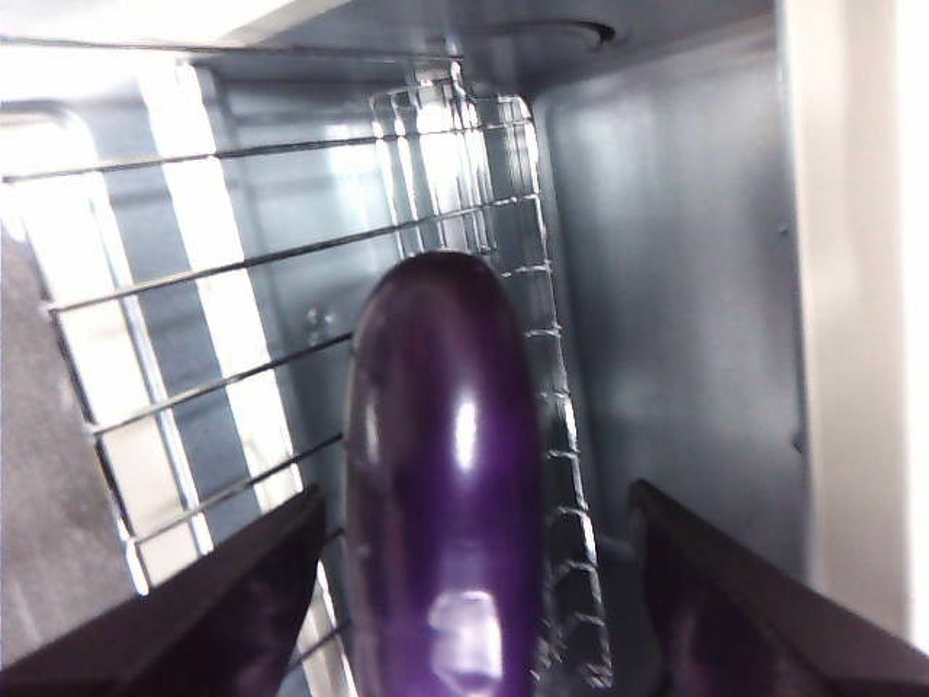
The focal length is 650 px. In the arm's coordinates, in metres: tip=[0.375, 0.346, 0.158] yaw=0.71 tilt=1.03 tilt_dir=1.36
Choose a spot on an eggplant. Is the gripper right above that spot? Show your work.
Eggplant: at (443, 508)
Where the gripper would land: (481, 503)
Gap right in the picture ≈ -0.012 m
Gap up in the picture ≈ 0.000 m
Picture right, in the arm's axes = (cos(yaw), sin(yaw)) = (cos(0.71), sin(0.71)) = (0.758, 0.652)
Picture up, in the arm's axes = (-sin(yaw), cos(yaw)) = (-0.652, 0.758)
Move = gap right × picture right + gap up × picture up = -0.012 × (0.758, 0.652) + 0.000 × (-0.652, 0.758) = (-0.009, -0.008) m
Goal = tip + move = (0.375, 0.346) + (-0.009, -0.008) = (0.366, 0.338) m
Distance to move = √((-0.009)² + (-0.008)²) = 0.012 m
Lined up (within 0.02 m)? 0.012 < 0.02, so yes
